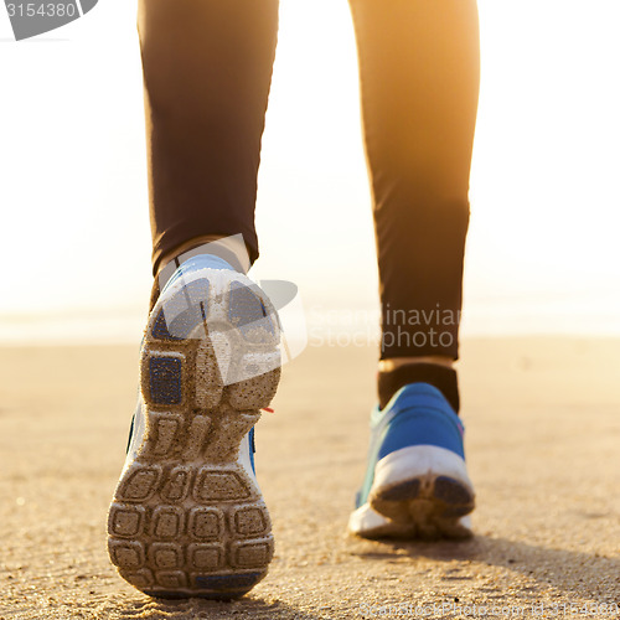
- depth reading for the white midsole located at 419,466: 102.4 centimeters
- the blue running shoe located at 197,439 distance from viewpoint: 84.5 centimeters
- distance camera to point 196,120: 93.1 centimeters
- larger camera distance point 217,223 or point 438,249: point 438,249
